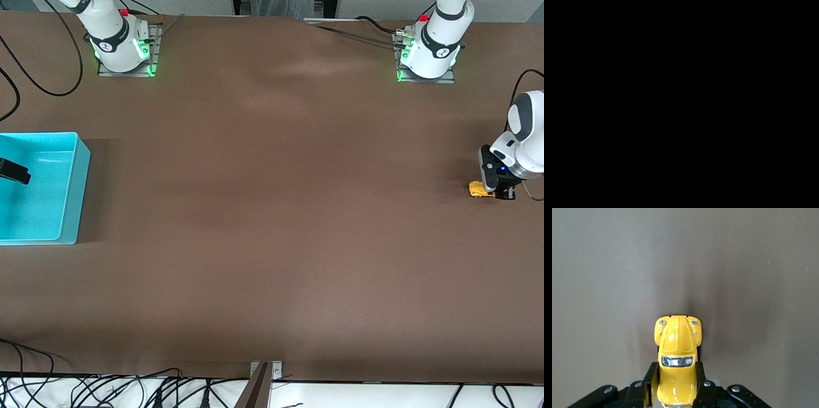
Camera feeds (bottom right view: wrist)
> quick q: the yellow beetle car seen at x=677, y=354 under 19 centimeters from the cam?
Yes
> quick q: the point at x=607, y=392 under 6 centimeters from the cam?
No
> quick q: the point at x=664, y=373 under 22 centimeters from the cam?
Yes
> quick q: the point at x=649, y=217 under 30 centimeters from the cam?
Yes
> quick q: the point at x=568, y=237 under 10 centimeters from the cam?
No
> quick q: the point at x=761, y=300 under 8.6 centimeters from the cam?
No
